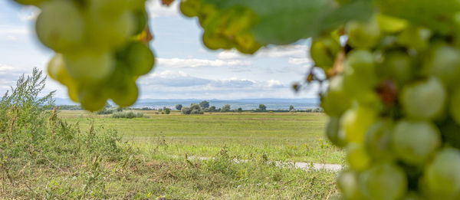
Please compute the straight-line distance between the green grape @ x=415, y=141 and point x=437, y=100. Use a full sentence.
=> A straight line from the green grape @ x=415, y=141 to point x=437, y=100 would be 17 millimeters long.
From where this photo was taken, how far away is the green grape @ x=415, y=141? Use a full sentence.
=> The green grape @ x=415, y=141 lies at roughly 208 millimeters from the camera.
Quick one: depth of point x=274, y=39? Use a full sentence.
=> Along the camera's viewing axis, point x=274, y=39 is 206 millimeters out.
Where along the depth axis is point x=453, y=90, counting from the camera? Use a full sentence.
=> The distance between the lens and point x=453, y=90 is 209 millimeters.
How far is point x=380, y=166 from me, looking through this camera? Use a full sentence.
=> Relative to the camera, point x=380, y=166 sits at a depth of 209 millimeters.
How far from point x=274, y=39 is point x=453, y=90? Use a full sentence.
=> As the crow flies, point x=453, y=90 to point x=274, y=39 is 66 millimeters.
